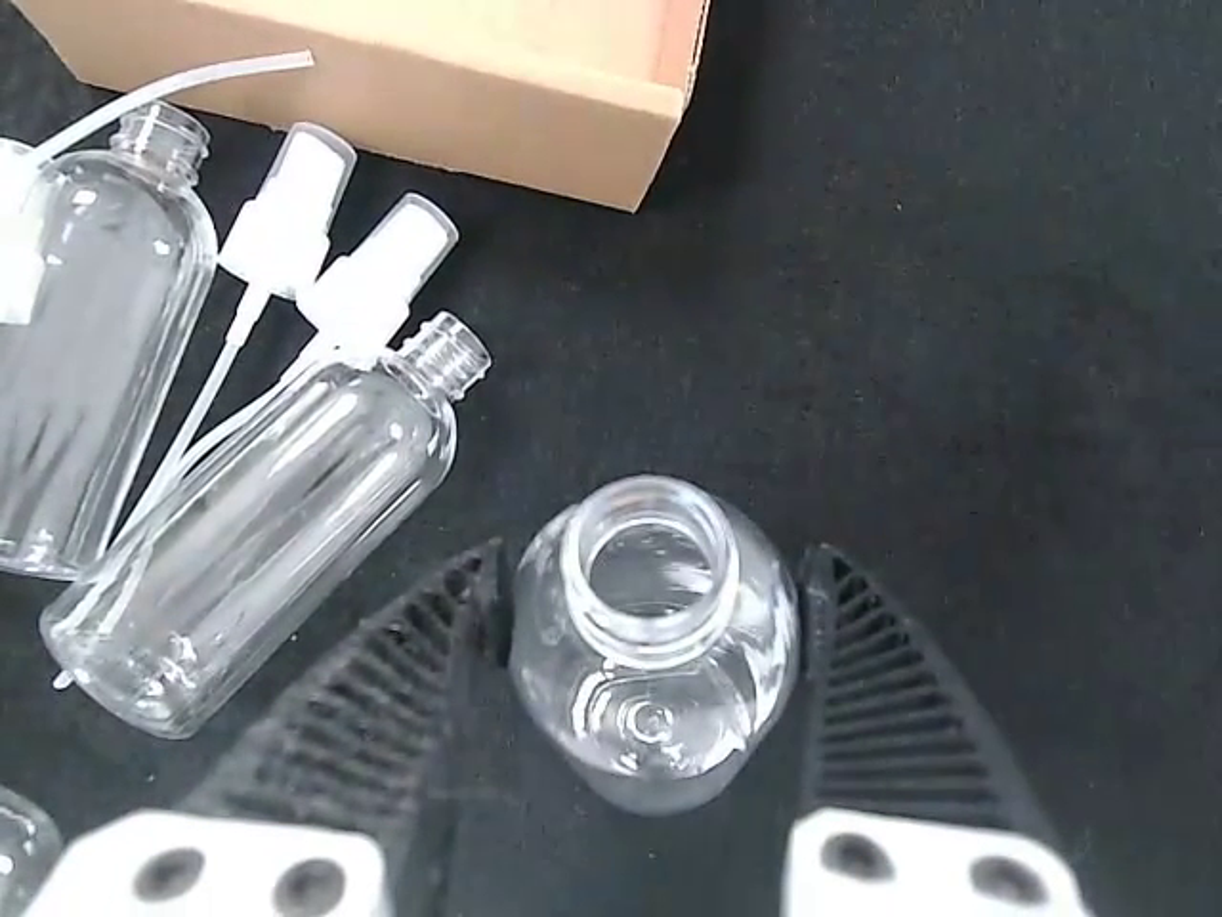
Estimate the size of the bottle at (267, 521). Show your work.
True size ≈ 11.8 cm
Opposite edges: (94, 697), (462, 325)
Apparent size = √((462 - 94)² + (697 - 325)²) = 523 px
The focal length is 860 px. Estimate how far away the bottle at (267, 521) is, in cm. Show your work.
Distance = focal length · true size / apparent size = 860 · 11.8 / 523 = 19.4 cm
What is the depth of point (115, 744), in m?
0.210
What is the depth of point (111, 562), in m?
0.194
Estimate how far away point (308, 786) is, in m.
0.087
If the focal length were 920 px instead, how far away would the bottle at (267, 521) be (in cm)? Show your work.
Distance = focal length · true size / apparent size = 920 · 11.8 / 523 = 20.8 cm
